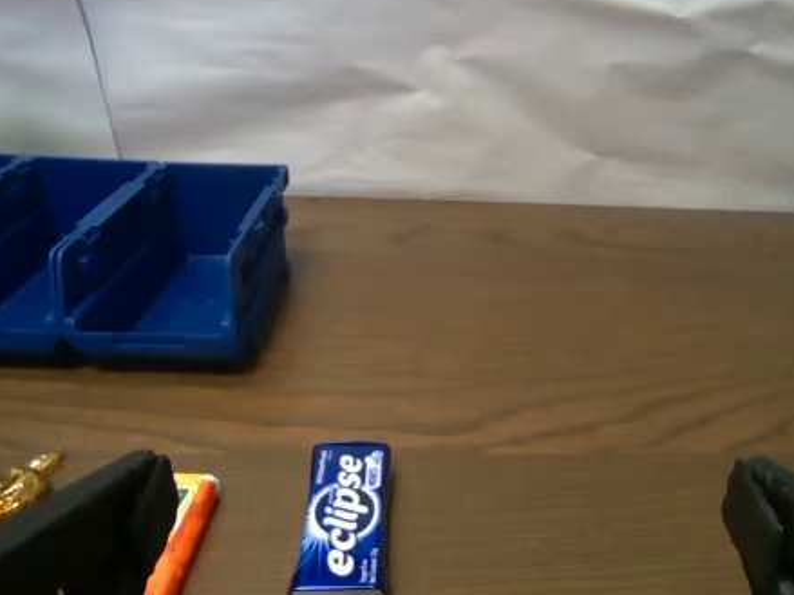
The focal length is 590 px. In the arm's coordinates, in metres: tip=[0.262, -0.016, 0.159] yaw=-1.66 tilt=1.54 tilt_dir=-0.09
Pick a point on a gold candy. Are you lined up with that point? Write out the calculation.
Gold candy: at (18, 487)
Spot straight below the gripper: below the picture
Error right in the picture ~ -0.198 m
Error up in the picture ~ 0.112 m
Picture right, in the arm's axes = (cos(yaw), sin(yaw)) = (cos(-1.66), sin(-1.66)) = (-0.089, -0.996)
Picture up, in the arm's axes = (-sin(yaw), cos(yaw)) = (0.996, -0.089)
Move = error right * picture right + error up * picture up = -0.198 * (-0.089, -0.996) + 0.112 * (0.996, -0.089) = (0.129, 0.187) m
Goal = tip + move = (0.262, -0.016) + (0.129, 0.187) = (0.391, 0.171) m
Distance to move = sqrt(0.129**2 + 0.187**2) = 0.227 m
Lined up (within 0.02 m)? 0.227 >= 0.02, so no
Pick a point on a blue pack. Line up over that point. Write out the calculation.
Blue pack: at (344, 525)
Spot straight below the gripper: below the picture
Error right in the picture ~ -0.043 m
Error up in the picture ~ 0.095 m
Picture right, in the arm's axes = (cos(yaw), sin(yaw)) = (cos(-1.66), sin(-1.66)) = (-0.089, -0.996)
Picture up, in the arm's axes = (-sin(yaw), cos(yaw)) = (0.996, -0.089)
Move = error right * picture right + error up * picture up = -0.043 * (-0.089, -0.996) + 0.095 * (0.996, -0.089) = (0.098, 0.034) m
Goal = tip + move = (0.262, -0.016) + (0.098, 0.034) = (0.360, 0.018) m
Distance to move = sqrt(0.098**2 + 0.034**2) = 0.104 m
Lined up already (within 0.02 m)? 0.104 >= 0.02, so no
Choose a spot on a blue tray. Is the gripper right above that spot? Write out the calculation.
Blue tray: at (111, 259)
Spot straight below the gripper: below the picture
Error right in the picture ~ -0.219 m
Error up in the picture ~ 0.255 m
Picture right, in the arm's axes = (cos(yaw), sin(yaw)) = (cos(-1.66), sin(-1.66)) = (-0.089, -0.996)
Picture up, in the arm's axes = (-sin(yaw), cos(yaw)) = (0.996, -0.089)
Move = error right * picture right + error up * picture up = -0.219 * (-0.089, -0.996) + 0.255 * (0.996, -0.089) = (0.273, 0.195) m
Goal = tip + move = (0.262, -0.016) + (0.273, 0.195) = (0.535, 0.179) m
Distance to move = sqrt(0.273**2 + 0.195**2) = 0.335 m
Lined up (within 0.02 m)? 0.335 >= 0.02, so no
